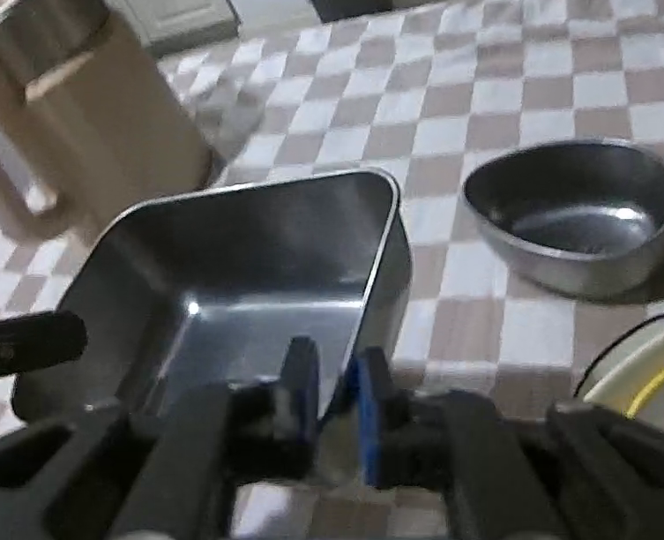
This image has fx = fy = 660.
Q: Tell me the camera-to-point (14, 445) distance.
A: 0.078 metres
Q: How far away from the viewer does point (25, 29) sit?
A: 0.402 metres
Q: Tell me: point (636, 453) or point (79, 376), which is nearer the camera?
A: point (636, 453)
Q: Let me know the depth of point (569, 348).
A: 0.312 metres
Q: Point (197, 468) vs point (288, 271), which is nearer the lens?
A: point (197, 468)
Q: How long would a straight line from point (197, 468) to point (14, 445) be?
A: 0.026 metres
